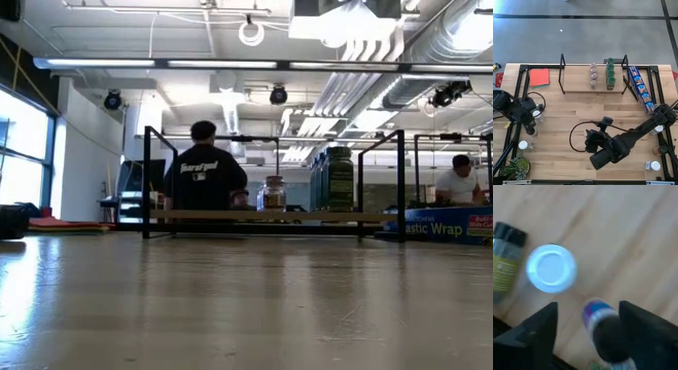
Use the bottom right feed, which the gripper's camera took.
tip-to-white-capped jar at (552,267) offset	1.1 inches left, 0.5 inches up, 2.0 inches forward.
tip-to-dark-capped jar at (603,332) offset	0.9 inches right, 2.2 inches down, 1.9 inches forward.
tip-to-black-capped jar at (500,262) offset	4.0 inches left, 0.1 inches up, 4.4 inches forward.
